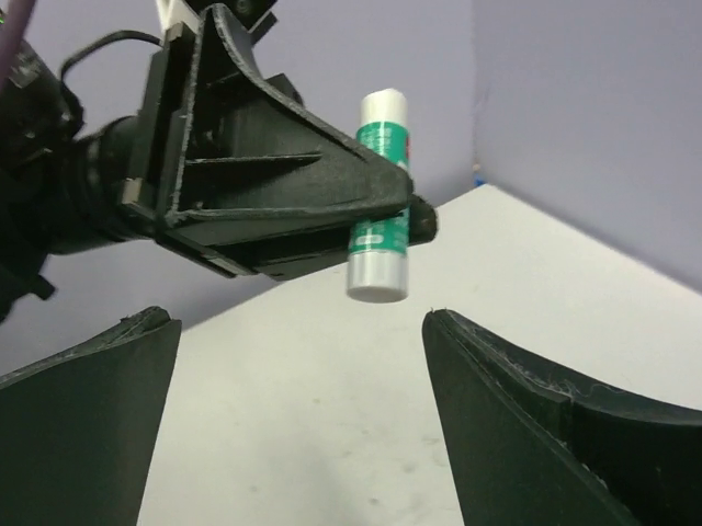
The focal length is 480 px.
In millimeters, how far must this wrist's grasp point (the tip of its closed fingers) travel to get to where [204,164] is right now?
66

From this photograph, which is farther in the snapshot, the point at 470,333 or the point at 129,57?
the point at 129,57

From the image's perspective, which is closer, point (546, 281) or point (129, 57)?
point (129, 57)

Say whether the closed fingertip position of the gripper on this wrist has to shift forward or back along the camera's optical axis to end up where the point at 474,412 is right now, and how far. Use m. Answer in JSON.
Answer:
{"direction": "back", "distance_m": 0.038}

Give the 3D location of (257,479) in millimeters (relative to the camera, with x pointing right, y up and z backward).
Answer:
(-101, -233, -503)

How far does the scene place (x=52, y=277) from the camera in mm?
596

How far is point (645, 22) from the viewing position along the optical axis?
1.695 feet

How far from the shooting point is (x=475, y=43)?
0.739 metres

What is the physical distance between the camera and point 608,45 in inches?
22.12

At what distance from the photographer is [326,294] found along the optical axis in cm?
71.6

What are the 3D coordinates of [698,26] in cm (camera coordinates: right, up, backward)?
(32.8, 22.4, -47.8)

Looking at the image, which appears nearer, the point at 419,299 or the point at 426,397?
the point at 426,397

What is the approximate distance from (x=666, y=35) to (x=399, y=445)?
0.500 meters

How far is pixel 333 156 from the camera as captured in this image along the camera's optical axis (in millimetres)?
161

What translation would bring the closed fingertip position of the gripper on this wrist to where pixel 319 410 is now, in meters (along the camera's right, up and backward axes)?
(-0.021, -0.155, -0.410)

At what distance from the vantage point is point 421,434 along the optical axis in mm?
515

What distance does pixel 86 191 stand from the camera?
20.7cm

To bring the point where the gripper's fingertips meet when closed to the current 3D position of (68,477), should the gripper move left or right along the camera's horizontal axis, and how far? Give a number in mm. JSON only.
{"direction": "left", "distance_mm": 34}

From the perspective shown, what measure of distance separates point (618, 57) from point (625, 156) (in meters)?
0.119

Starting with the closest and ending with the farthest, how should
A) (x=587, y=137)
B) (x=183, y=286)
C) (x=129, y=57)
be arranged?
1. (x=129, y=57)
2. (x=587, y=137)
3. (x=183, y=286)

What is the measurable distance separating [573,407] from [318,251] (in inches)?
4.77

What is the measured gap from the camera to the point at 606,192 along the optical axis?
66.2 centimetres

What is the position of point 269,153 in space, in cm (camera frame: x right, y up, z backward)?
(-3.0, 4.0, -17.3)

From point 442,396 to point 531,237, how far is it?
2.128ft

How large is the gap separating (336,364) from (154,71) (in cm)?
47.2

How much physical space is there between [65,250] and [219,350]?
17.48 inches

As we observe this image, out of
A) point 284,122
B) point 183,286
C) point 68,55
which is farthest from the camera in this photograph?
point 183,286
